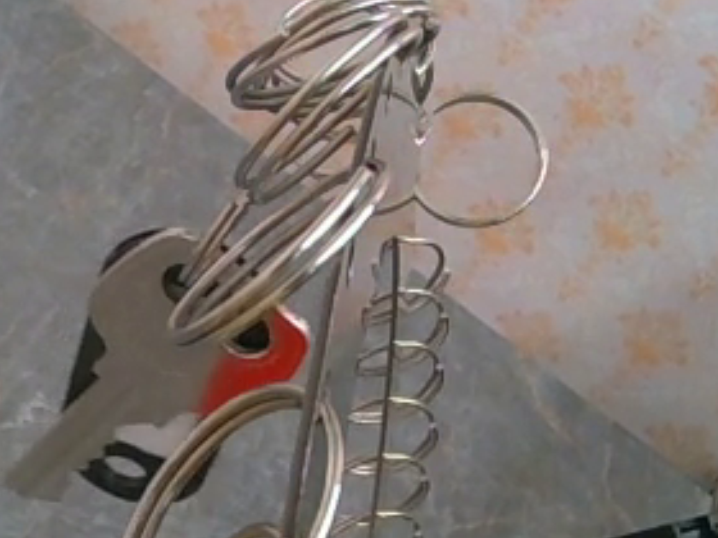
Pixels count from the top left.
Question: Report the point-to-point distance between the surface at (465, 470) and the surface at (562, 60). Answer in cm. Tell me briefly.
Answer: Close to 31 centimeters.

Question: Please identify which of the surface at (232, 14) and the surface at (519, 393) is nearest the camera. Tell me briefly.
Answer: The surface at (519, 393) is the nearer one.

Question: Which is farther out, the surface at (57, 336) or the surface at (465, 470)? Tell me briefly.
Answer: The surface at (465, 470) is the more distant one.

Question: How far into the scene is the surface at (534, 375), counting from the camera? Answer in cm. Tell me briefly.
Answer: Estimated at 74 centimeters.

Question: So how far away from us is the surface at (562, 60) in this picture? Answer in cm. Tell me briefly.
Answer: Its depth is about 76 centimeters.

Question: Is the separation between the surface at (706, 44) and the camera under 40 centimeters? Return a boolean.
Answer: False

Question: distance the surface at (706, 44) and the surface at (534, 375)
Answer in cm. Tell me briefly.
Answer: roughly 25 centimeters

